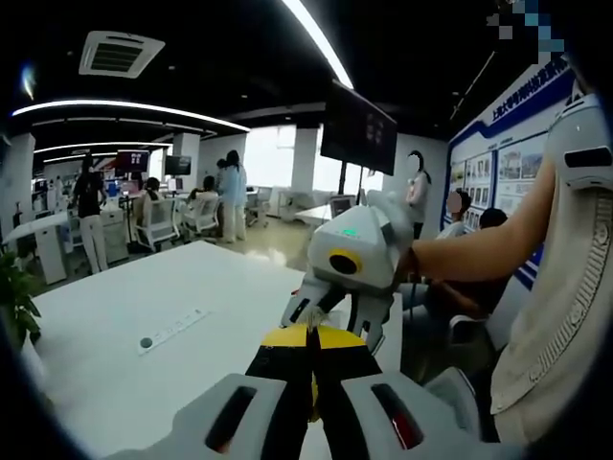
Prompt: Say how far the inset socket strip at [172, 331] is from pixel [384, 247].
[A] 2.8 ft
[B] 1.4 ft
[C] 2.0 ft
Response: [C]

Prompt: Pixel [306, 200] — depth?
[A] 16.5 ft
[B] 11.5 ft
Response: [A]

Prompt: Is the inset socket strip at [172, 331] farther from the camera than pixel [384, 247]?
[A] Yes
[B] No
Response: [A]

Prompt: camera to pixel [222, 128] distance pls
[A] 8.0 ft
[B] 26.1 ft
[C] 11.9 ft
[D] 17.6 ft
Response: [D]

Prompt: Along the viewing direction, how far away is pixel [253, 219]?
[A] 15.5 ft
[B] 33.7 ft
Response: [A]

